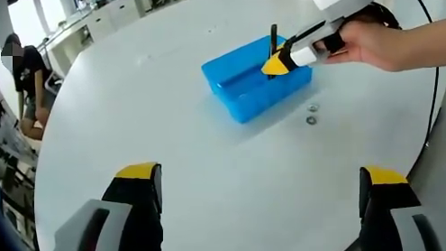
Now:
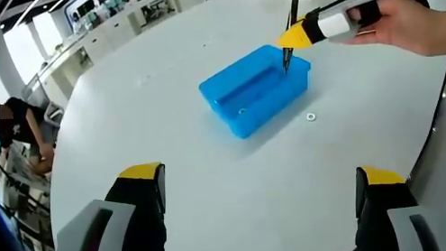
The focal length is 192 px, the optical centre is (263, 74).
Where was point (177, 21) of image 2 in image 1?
[182, 8]
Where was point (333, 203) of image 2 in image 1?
[331, 197]
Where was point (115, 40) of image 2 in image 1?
[119, 21]
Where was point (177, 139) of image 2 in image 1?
[173, 119]
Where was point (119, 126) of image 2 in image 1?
[115, 103]
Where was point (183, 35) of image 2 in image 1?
[189, 20]
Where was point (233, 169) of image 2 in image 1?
[230, 153]
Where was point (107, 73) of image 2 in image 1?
[108, 51]
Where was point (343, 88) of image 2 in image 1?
[347, 84]
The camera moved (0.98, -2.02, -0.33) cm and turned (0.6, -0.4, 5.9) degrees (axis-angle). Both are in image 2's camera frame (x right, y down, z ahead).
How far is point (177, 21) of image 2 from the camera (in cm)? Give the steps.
Match in image 1: (182, 8)
Lens distortion: too large to triangulate
Depth by eye ≈ 86.5 cm
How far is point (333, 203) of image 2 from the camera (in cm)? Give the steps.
Match in image 1: (331, 197)
Lens distortion: too large to triangulate
Depth by eye ≈ 18.7 cm
